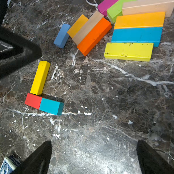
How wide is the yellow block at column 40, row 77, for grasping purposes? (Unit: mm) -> The width of the yellow block at column 40, row 77 is 33 mm.
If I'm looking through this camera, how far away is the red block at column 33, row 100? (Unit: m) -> Measured from the camera, the red block at column 33, row 100 is 0.261 m away.
